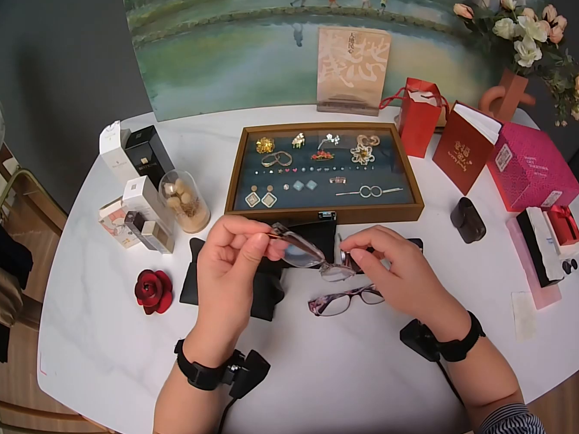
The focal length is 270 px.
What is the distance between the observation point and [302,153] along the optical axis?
22.00 inches

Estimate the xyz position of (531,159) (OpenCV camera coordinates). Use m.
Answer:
(0.520, -0.134, 0.393)

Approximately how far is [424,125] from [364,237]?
1.173ft

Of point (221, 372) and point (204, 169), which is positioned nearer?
point (221, 372)

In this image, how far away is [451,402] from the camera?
0.899ft

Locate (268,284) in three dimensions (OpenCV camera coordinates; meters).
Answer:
(-0.031, 0.097, 0.381)

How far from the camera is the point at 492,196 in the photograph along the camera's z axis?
47.6 cm

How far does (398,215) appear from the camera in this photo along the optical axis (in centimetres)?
44.4

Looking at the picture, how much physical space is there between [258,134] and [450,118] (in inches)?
16.43

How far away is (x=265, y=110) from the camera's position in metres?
0.690

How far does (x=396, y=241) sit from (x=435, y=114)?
35.2 centimetres

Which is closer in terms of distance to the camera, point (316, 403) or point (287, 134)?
point (316, 403)

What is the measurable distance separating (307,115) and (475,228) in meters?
0.464

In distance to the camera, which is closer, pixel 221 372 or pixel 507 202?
pixel 221 372

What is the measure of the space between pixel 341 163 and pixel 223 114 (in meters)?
0.378

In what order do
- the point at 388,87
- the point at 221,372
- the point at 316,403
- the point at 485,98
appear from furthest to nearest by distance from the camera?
the point at 388,87, the point at 485,98, the point at 316,403, the point at 221,372

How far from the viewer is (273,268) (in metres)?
0.377

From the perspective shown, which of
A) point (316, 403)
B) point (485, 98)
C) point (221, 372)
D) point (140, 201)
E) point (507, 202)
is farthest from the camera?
point (485, 98)

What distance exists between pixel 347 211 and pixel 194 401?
0.369 metres

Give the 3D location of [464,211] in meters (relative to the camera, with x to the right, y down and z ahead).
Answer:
(0.319, -0.012, 0.412)

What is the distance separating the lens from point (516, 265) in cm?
37.8

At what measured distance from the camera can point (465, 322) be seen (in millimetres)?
225

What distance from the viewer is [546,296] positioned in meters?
0.307
